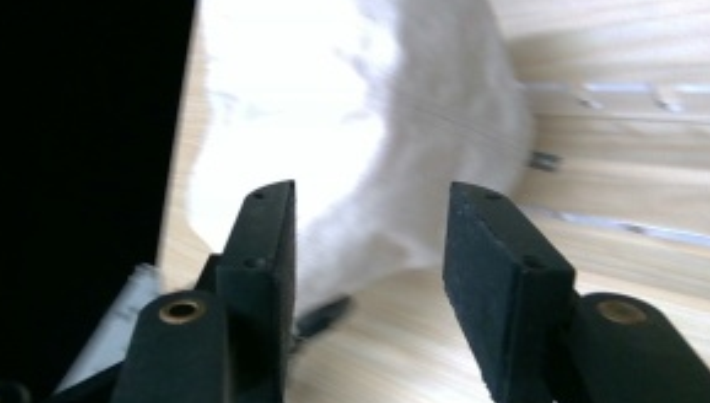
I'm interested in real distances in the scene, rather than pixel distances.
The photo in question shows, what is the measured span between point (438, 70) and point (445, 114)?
2.0 cm

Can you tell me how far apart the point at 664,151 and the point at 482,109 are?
115 mm

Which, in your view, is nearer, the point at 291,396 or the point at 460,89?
the point at 460,89

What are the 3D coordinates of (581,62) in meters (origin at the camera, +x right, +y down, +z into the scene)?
(0.135, -0.083, 0.325)

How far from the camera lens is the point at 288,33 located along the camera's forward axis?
0.23 metres

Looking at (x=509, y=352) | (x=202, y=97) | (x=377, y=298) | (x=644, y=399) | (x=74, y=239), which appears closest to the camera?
(x=644, y=399)

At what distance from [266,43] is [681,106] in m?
0.22

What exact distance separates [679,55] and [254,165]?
0.23m

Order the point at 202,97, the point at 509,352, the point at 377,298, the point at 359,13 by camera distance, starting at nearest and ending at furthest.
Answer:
the point at 509,352 < the point at 359,13 < the point at 377,298 < the point at 202,97

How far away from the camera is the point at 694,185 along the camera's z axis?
28.7 cm

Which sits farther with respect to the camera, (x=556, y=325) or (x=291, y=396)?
(x=291, y=396)

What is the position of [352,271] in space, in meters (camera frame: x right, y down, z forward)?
(-0.002, 0.032, 0.245)

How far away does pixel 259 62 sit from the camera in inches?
9.51

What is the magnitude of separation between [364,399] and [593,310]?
0.36m

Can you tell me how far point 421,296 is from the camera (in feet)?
1.26

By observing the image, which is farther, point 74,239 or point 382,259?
point 74,239

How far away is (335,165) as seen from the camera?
225 millimetres

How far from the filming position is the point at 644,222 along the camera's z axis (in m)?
0.30

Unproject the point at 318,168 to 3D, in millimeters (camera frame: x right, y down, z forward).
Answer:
(-16, -14, 227)

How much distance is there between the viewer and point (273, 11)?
9.34 inches

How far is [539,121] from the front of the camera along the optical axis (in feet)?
1.11

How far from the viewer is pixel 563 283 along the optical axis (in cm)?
7.5
